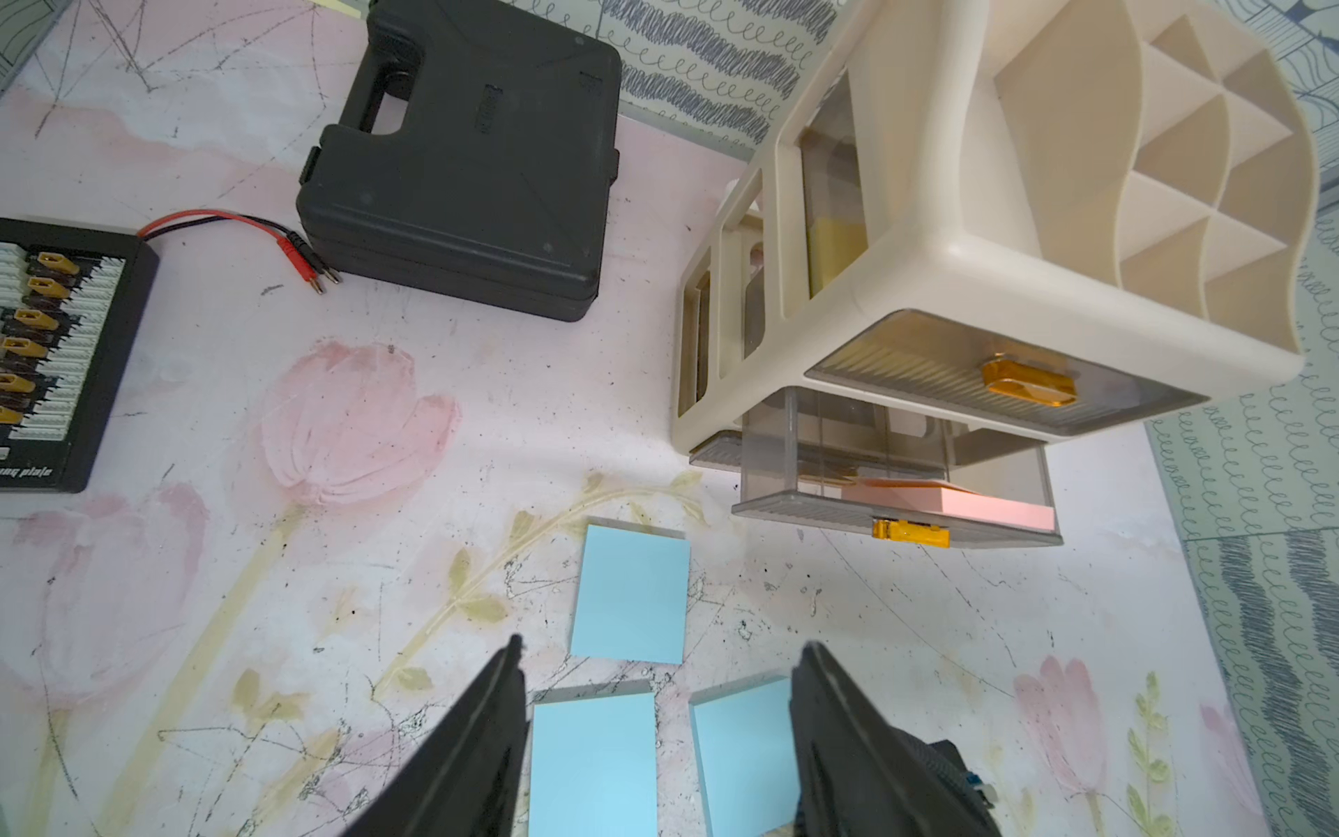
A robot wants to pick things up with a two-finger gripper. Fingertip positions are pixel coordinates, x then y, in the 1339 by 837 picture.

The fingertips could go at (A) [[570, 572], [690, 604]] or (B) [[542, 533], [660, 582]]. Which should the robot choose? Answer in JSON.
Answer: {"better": "A", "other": "finger_hits_object"}

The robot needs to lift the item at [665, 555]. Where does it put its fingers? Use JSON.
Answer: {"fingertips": [[567, 586], [690, 601]]}

